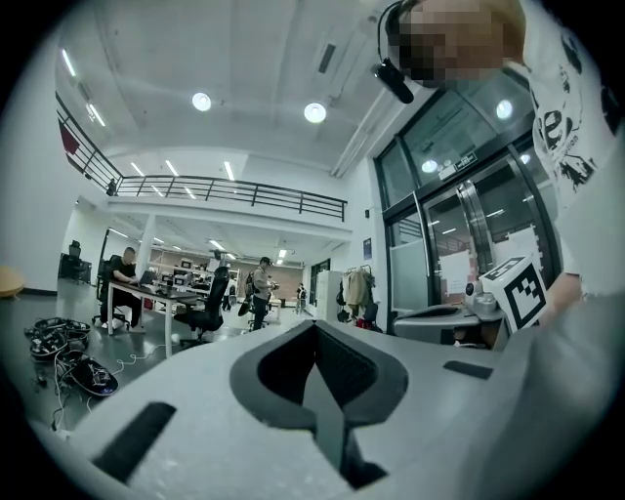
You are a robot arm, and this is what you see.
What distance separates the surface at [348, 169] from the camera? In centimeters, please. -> 446.1 cm, roughly.
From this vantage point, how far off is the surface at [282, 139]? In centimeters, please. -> Estimated at 402.9 cm.
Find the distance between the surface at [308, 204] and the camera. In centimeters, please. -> I'd say 410.0 cm.
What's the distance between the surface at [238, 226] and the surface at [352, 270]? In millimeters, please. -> About 3020 mm apart.
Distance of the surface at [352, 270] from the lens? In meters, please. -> Maybe 3.524 m.
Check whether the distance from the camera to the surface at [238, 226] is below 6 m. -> yep
